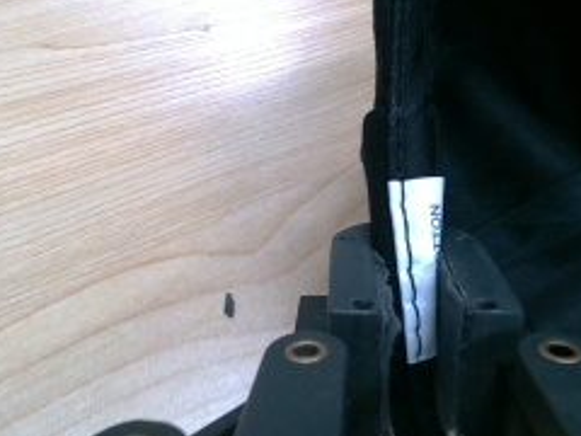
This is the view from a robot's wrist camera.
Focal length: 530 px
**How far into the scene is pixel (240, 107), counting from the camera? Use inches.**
7.2in.

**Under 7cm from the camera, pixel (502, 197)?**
No.

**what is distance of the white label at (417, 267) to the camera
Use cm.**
8.4cm.

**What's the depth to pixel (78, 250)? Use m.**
0.147m.

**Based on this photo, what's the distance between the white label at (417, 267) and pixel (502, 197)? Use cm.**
5.4cm.

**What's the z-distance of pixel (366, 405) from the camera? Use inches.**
2.9in.

